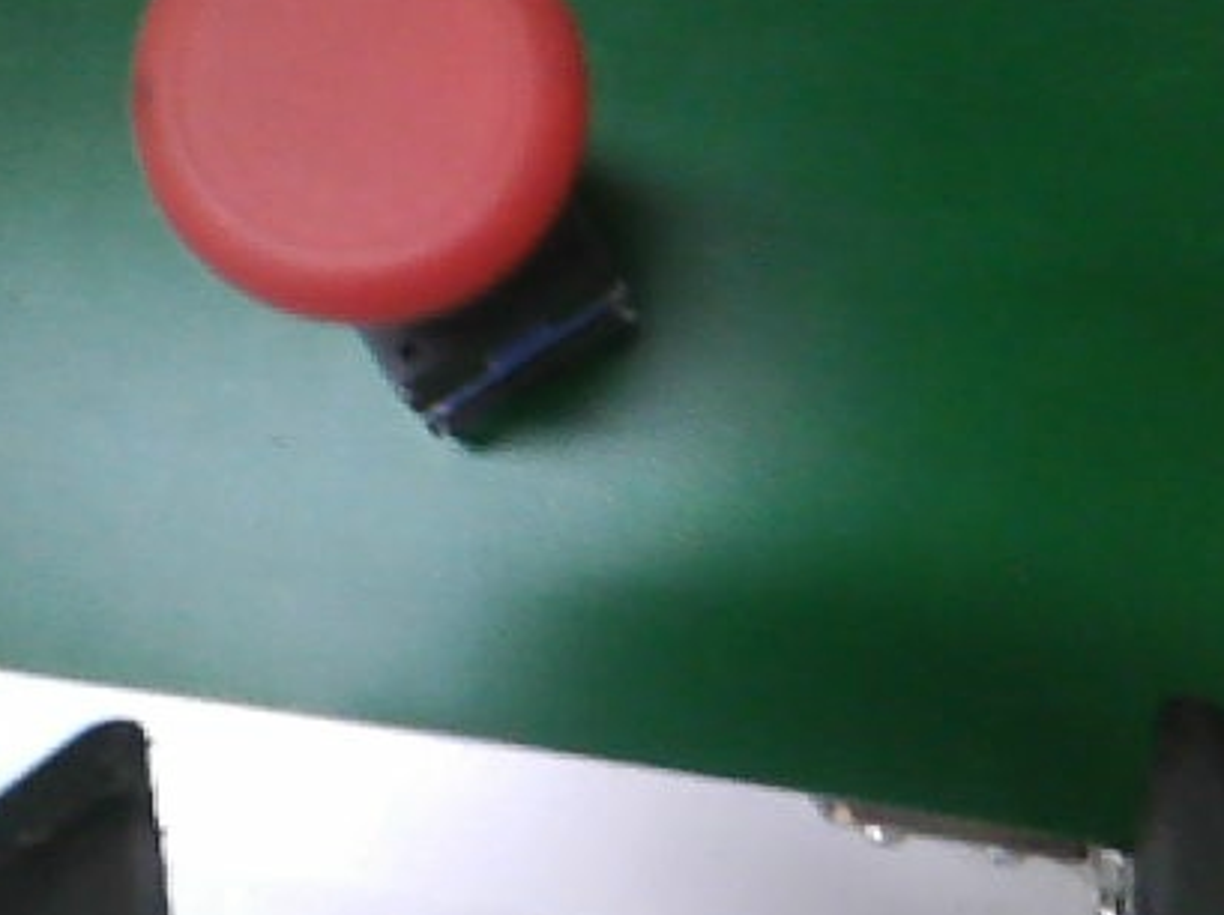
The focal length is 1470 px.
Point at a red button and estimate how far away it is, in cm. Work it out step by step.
Location: (360, 106)
Opposite edges: (136, 97), (585, 97)
Apparent span = 585 − 136 = 449 px
Real span ≈ 3.6 cm
Depth = focal length × real span ÷ apparent span = 1470 × 3.6 ÷ 449 = 11.8 cm
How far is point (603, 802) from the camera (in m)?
0.26
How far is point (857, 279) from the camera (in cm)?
19.7
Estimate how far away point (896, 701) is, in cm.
19.0
